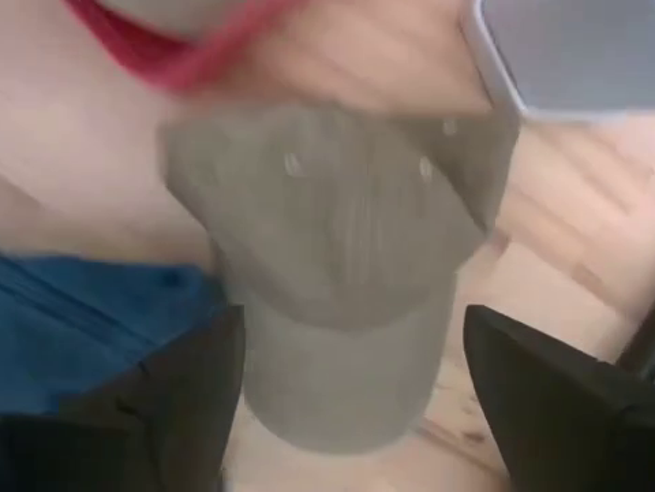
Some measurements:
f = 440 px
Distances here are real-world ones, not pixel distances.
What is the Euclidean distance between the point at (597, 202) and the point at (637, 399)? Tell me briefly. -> About 28.7 cm.
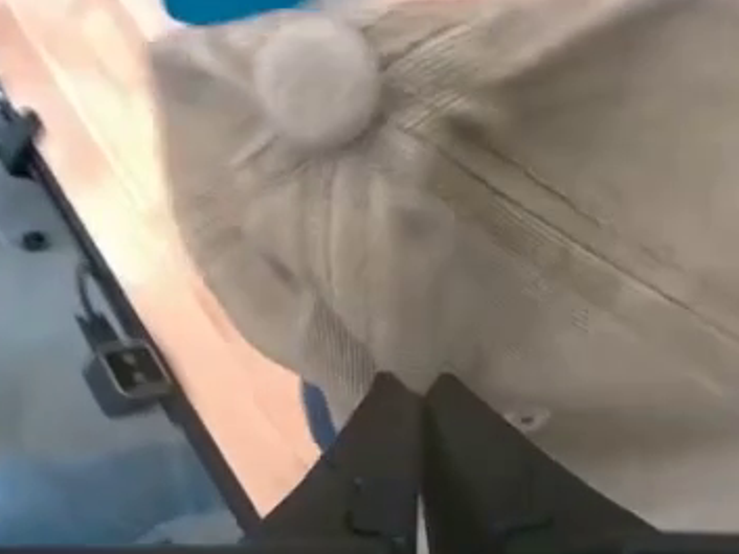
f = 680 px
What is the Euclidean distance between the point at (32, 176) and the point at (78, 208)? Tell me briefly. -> About 7.1 cm.
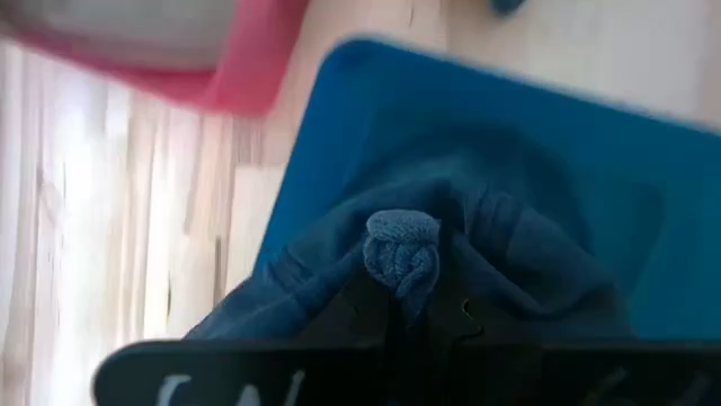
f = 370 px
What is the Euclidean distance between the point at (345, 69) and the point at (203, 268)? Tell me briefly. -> About 18.2 cm.
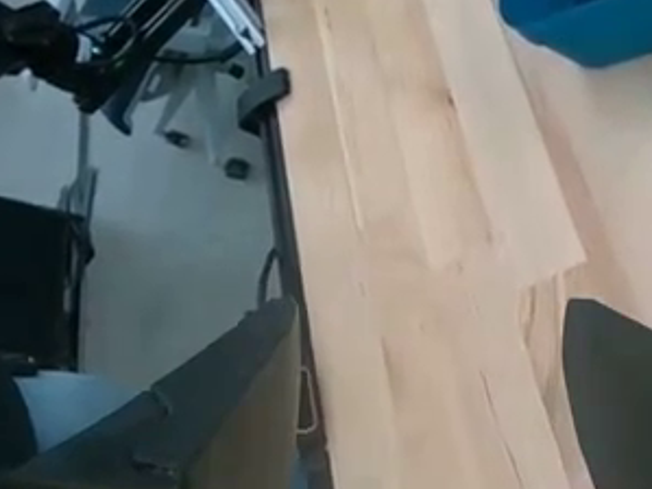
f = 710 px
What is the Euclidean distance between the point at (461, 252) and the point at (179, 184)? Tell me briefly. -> About 193.4 cm.
